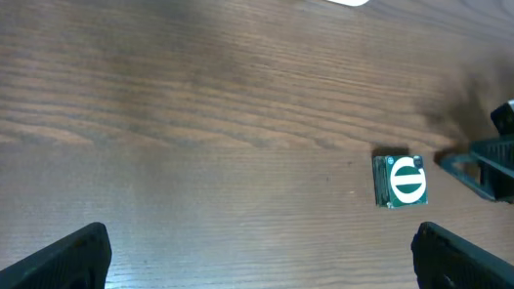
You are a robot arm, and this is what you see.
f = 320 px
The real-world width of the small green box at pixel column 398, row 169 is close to 6.1 centimetres.
